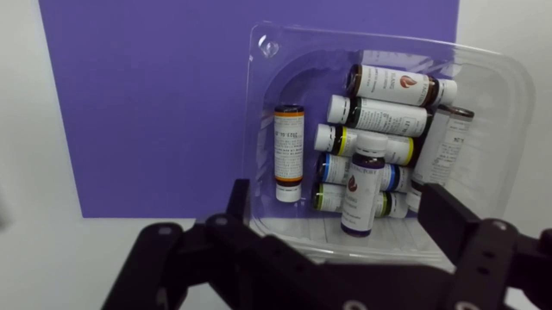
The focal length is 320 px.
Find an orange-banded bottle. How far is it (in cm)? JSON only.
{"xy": [289, 148], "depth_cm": 24.8}
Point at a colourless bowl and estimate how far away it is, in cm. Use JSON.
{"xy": [496, 146], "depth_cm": 27.7}
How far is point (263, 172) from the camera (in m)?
0.288
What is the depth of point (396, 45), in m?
0.255
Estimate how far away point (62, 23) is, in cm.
25.6
